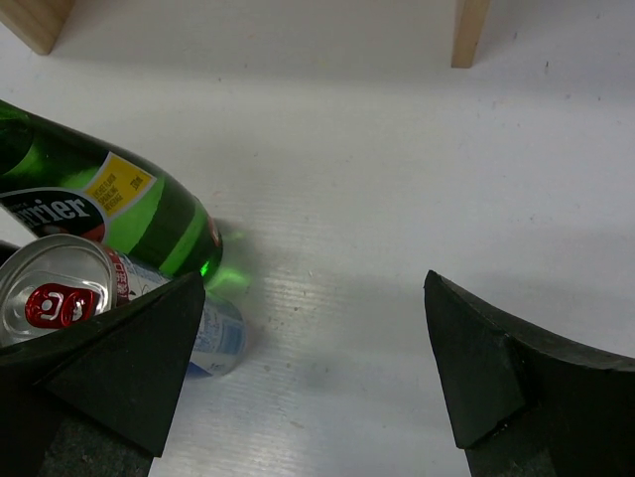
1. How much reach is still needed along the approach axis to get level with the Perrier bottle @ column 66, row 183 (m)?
roughly 0.033 meters
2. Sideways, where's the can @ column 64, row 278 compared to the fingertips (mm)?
86 millimeters to the left
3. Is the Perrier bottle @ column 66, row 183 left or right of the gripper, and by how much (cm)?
9.9 centimeters to the left
